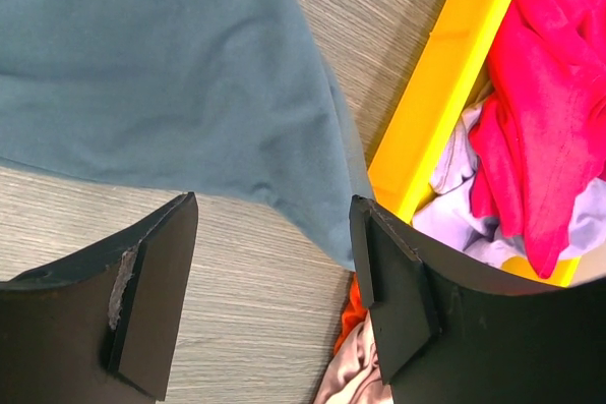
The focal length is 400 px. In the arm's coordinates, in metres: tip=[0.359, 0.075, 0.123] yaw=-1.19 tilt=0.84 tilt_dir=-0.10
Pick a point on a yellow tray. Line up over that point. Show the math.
Yellow tray: at (446, 77)
Where the gripper would land: (197, 165)
Offset right in the image ≈ 0.158 m
Offset up in the image ≈ 0.055 m
Image right, in the arm's axes = (cos(yaw), sin(yaw)) = (cos(-1.19), sin(-1.19)) = (0.372, -0.928)
Image up, in the arm's axes = (-sin(yaw), cos(yaw)) = (0.928, 0.372)
Move = offset right * image right + offset up * image up = 0.158 * (0.372, -0.928) + 0.055 * (0.928, 0.372) = (0.110, -0.126) m
Target = tip + move = (0.359, 0.075) + (0.110, -0.126) = (0.469, -0.051) m
Distance to move = sqrt(0.110^2 + (-0.126)^2) = 0.167 m
Already lined up (within 0.02 m)? 0.167 >= 0.02, so no
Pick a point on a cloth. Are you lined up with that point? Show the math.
Cloth: at (537, 139)
Where the gripper would land: (197, 165)
Offset right in the image ≈ 0.248 m
Offset up in the image ≈ 0.011 m
Image right, in the arm's axes = (cos(yaw), sin(yaw)) = (cos(-1.19), sin(-1.19)) = (0.372, -0.928)
Image up, in the arm's axes = (-sin(yaw), cos(yaw)) = (0.928, 0.372)
Move = offset right * image right + offset up * image up = 0.248 * (0.372, -0.928) + 0.011 * (0.928, 0.372) = (0.102, -0.226) m
Target = tip + move = (0.359, 0.075) + (0.102, -0.226) = (0.461, -0.151) m
Distance to move = sqrt(0.102^2 + (-0.226)^2) = 0.248 m
Lined up (within 0.02 m)? 0.248 >= 0.02, so no
